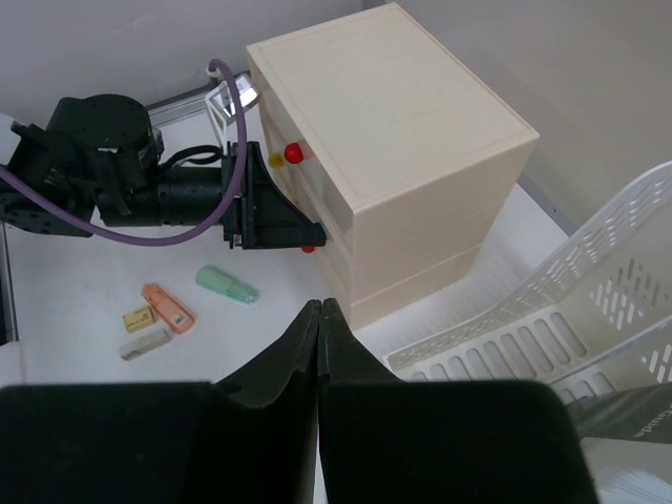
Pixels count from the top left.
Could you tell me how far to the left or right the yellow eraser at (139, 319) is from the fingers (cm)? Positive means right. -23.5
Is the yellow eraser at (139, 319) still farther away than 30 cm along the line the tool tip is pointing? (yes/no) No
